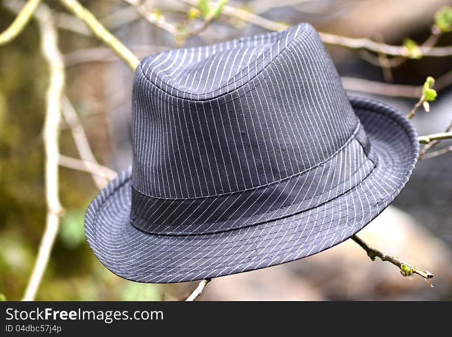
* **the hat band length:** 0.195 m
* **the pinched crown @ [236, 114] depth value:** 0.527 m
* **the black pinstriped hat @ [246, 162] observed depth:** 0.531 m
